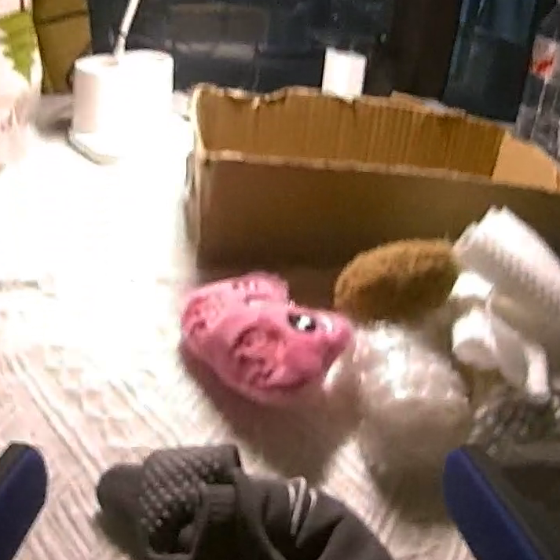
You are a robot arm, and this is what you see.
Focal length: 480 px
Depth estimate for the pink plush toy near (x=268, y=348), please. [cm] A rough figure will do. 18 cm
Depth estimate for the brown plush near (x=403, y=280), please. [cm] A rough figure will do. 19 cm
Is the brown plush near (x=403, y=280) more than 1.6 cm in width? yes
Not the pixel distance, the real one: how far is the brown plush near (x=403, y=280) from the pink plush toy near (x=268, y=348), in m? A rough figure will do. 0.06 m
